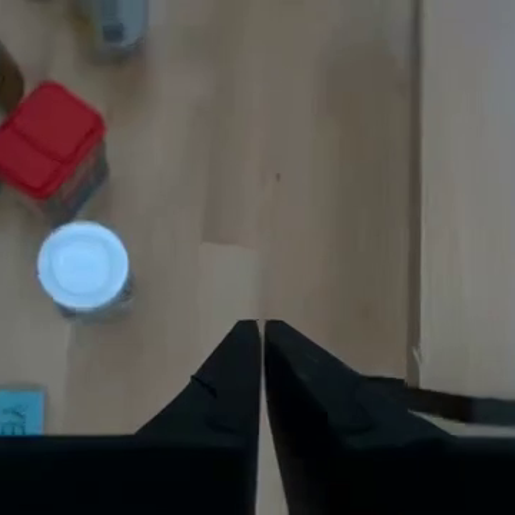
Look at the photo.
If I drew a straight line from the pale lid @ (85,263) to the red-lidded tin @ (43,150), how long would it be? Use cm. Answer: approximately 7.9 centimetres
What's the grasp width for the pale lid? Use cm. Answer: approximately 4.4 centimetres
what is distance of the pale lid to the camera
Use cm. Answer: approximately 23.3 centimetres
